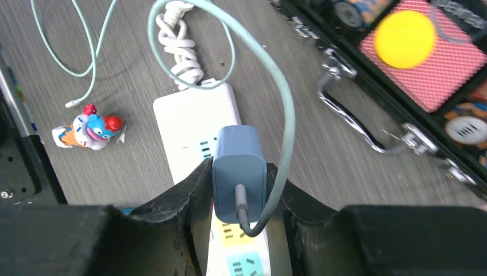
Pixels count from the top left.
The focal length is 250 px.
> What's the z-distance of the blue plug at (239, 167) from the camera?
around 12cm
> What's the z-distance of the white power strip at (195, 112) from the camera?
around 24cm
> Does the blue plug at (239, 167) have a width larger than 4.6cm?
no
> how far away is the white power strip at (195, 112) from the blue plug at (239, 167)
around 13cm
